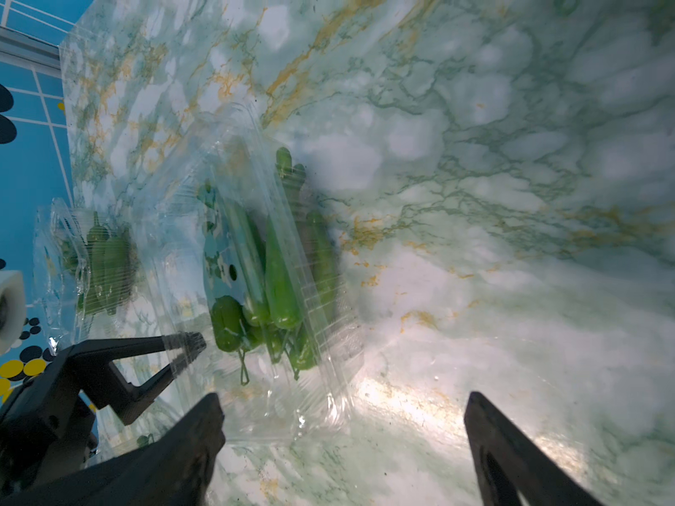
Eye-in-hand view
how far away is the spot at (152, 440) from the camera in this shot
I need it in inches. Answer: 14.4 inches, roughly.
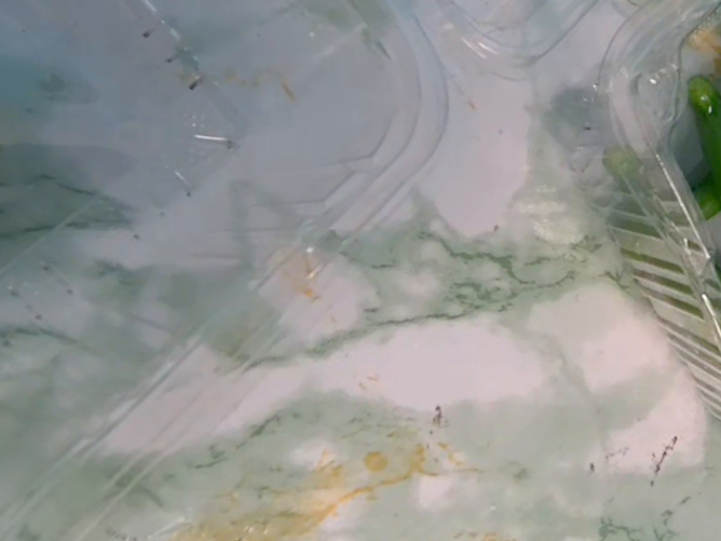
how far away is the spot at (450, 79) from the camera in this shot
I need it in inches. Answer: 7.0 inches, roughly.
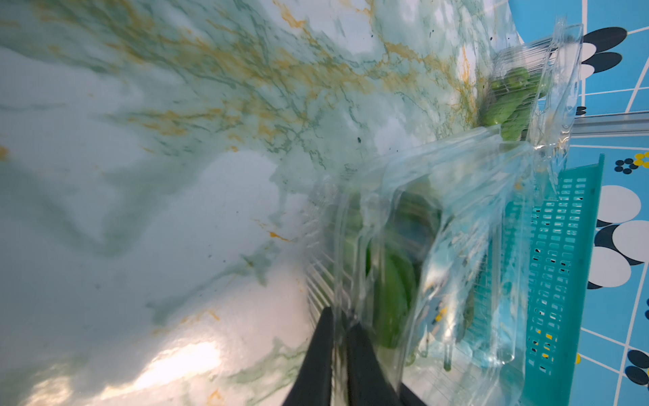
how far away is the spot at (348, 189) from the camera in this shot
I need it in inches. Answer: 5.6 inches, roughly.
